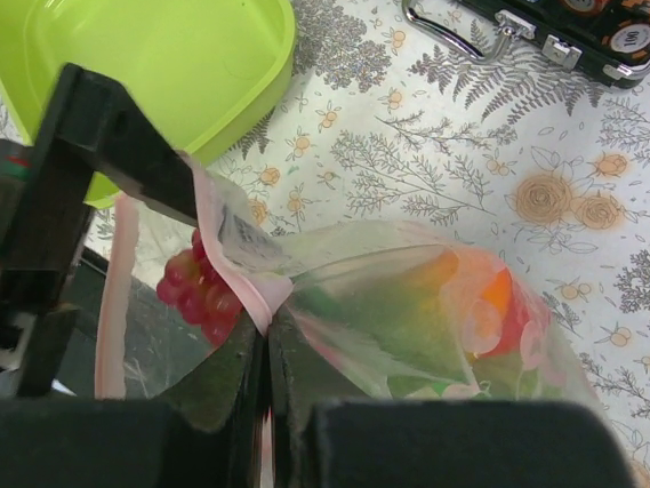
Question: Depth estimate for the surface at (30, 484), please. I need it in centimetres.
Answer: Around 2.8 centimetres.

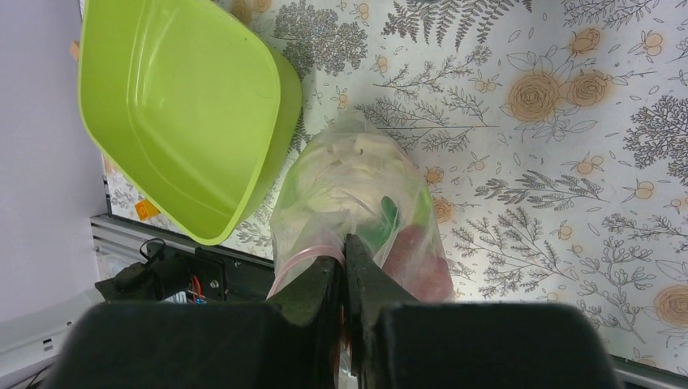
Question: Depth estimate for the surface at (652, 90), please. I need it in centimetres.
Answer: Around 27.6 centimetres.

